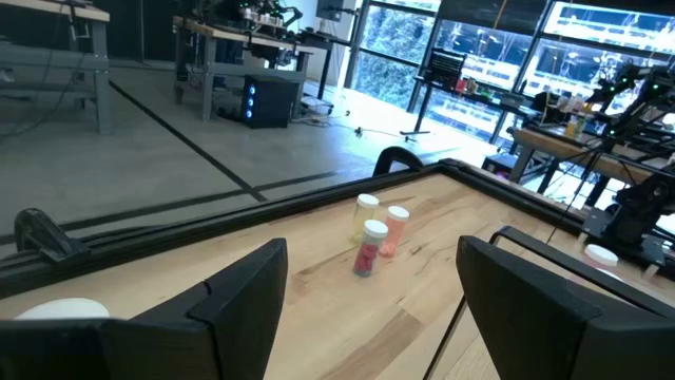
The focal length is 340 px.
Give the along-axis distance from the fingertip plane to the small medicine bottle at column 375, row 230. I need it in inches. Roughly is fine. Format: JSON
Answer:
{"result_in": 9}
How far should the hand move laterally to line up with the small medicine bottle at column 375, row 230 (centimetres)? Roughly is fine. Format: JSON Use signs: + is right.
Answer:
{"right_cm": 3}
